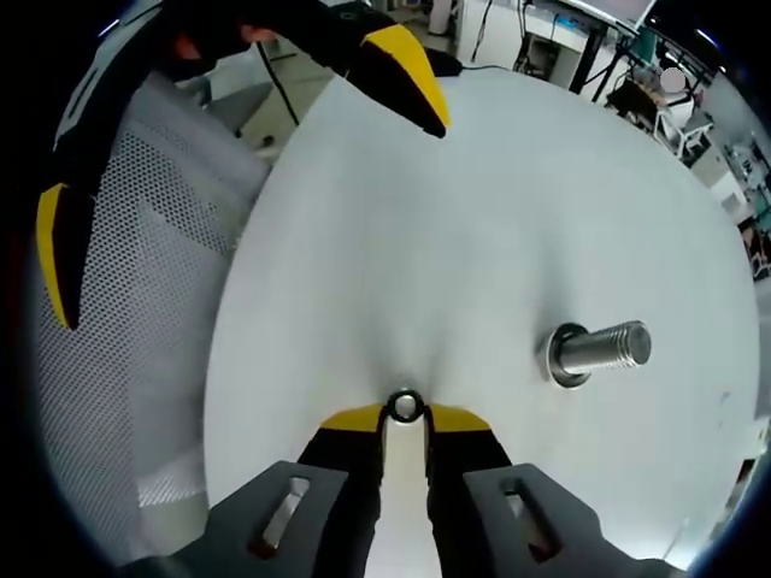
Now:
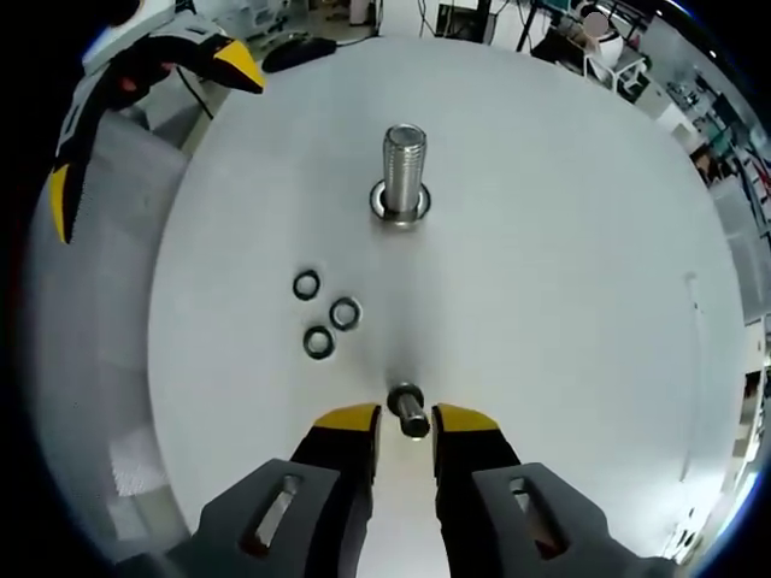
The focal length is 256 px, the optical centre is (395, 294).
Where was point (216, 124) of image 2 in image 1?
[308, 129]
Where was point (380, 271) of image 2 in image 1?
[528, 423]
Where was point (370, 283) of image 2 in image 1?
[517, 435]
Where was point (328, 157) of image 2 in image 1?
[485, 251]
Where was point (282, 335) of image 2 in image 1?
[413, 475]
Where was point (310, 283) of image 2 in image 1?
hidden
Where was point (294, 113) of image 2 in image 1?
[428, 155]
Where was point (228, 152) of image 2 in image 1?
[332, 183]
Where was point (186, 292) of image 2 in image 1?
[269, 385]
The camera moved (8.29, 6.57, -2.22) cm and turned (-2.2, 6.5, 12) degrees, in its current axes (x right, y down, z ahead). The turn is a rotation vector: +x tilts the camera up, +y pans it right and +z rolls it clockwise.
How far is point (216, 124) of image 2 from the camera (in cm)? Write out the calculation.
In image 1: (308, 129)
Lens distortion: too large to triangulate
Depth ≈ 19.8 cm
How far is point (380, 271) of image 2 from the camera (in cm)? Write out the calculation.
In image 1: (528, 423)
Lens distortion: too large to triangulate
Depth ≈ 14.9 cm
